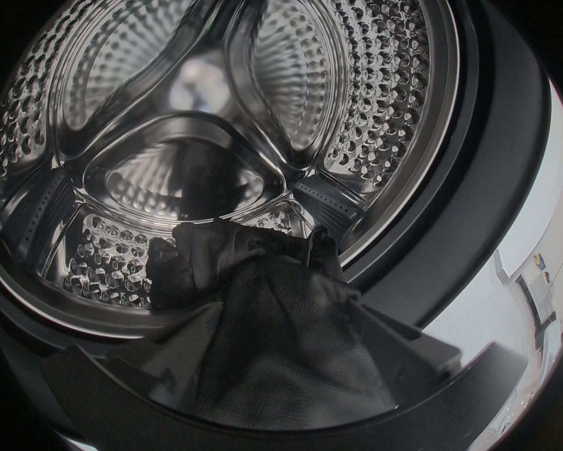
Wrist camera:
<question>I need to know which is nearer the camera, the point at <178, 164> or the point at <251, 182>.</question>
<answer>point at <178, 164></answer>
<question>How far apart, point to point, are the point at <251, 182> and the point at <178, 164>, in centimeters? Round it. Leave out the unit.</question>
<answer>14</answer>
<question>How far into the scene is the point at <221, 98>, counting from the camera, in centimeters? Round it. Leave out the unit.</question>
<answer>16</answer>
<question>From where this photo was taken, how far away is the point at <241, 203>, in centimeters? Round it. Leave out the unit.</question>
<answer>31</answer>
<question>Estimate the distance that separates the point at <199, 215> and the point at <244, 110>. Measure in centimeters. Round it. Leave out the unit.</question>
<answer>21</answer>
